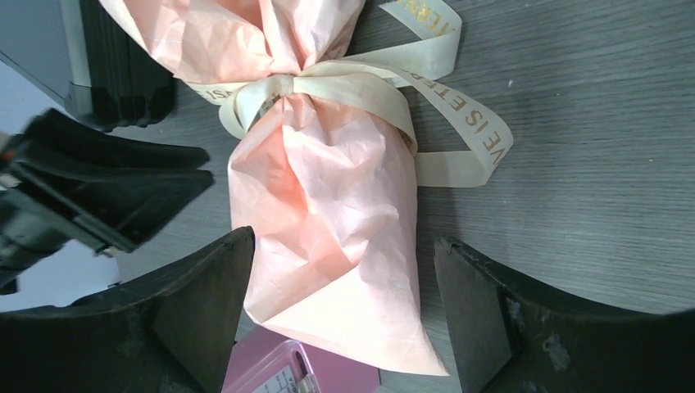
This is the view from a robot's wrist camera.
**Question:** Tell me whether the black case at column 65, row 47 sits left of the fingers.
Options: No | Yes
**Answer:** Yes

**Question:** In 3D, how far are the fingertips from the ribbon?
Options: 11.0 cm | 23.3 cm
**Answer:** 11.0 cm

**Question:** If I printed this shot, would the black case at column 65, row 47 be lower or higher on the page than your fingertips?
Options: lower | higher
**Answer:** higher

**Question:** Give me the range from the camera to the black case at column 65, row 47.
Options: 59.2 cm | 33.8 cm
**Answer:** 33.8 cm

